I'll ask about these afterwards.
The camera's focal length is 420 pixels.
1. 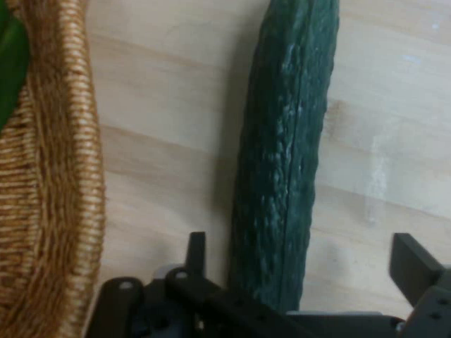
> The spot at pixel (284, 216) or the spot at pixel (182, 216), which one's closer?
spot at pixel (284, 216)
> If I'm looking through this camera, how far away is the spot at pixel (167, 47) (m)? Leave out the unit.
0.237
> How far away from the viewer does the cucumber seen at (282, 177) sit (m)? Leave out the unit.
0.193
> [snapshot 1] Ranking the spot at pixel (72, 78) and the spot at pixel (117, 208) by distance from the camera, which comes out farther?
spot at pixel (117, 208)
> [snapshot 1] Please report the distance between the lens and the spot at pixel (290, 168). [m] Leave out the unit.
0.194
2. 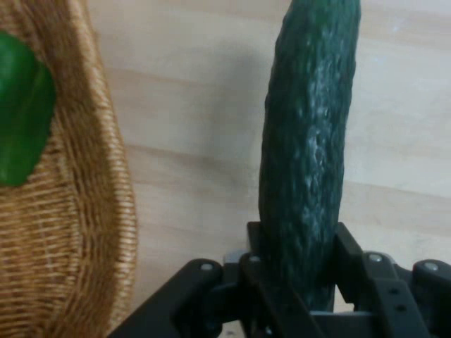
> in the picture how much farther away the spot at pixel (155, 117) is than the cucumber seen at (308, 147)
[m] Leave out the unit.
0.123
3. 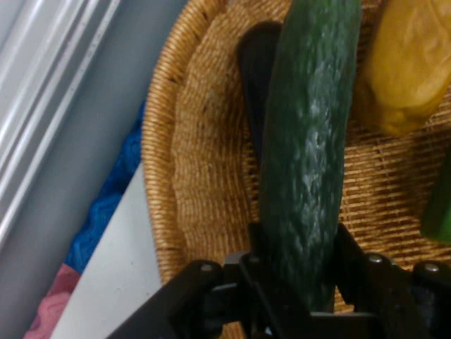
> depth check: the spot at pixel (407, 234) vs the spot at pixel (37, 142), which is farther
spot at pixel (37, 142)
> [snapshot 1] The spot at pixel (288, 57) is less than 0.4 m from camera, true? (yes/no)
Yes
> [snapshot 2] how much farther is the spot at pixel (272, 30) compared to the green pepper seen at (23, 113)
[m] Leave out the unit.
0.054
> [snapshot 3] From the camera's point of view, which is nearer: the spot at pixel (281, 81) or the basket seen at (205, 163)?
spot at pixel (281, 81)
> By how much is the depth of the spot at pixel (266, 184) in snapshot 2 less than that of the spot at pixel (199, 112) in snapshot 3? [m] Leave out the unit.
0.110
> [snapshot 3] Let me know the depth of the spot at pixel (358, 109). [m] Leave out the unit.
0.247
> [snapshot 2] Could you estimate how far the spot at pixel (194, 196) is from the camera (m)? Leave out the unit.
0.272
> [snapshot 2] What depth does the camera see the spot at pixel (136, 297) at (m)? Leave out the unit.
0.265
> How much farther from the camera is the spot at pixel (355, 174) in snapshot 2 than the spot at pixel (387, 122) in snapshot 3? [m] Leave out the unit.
0.039
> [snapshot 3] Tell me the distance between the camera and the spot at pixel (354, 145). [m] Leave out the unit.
0.278
